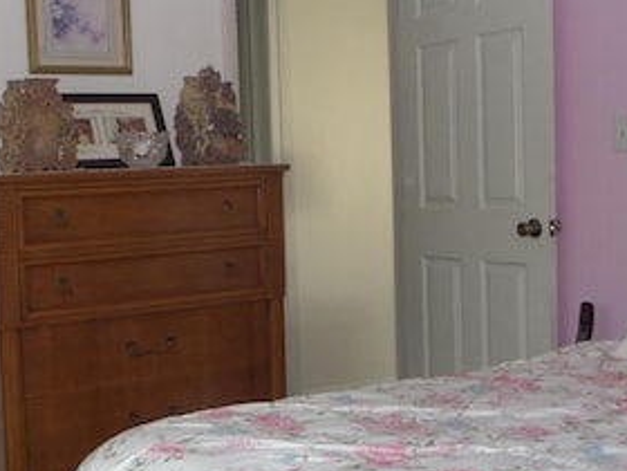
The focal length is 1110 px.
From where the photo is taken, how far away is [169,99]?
11.8 ft

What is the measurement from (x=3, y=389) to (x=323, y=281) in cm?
264

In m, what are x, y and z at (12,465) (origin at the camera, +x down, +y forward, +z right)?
(0.60, 2.84, -0.78)

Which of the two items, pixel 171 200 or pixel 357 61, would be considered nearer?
pixel 171 200

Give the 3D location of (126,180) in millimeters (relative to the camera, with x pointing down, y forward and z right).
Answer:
(-150, 3003, -511)

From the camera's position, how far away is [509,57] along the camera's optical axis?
3.61 metres

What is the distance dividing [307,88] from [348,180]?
1.57 ft

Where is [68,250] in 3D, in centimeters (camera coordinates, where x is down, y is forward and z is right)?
(4, 291, -65)

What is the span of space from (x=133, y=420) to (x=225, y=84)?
1032 mm

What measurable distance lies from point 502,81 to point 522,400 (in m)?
1.65

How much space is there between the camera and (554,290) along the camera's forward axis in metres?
3.50

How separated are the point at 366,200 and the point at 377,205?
0.19ft

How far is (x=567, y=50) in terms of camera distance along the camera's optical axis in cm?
357

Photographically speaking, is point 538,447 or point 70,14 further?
point 70,14

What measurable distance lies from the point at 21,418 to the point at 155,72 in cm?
125

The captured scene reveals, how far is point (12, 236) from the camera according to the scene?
2.81 metres

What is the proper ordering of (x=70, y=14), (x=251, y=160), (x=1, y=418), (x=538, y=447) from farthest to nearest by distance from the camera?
(x=251, y=160) → (x=70, y=14) → (x=1, y=418) → (x=538, y=447)

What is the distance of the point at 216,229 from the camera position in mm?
3184

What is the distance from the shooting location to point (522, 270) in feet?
11.8

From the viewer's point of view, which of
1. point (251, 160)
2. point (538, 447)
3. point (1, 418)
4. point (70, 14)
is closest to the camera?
point (538, 447)

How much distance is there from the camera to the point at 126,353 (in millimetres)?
3048

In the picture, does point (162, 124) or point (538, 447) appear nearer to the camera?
point (538, 447)

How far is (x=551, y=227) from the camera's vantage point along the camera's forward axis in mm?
3510
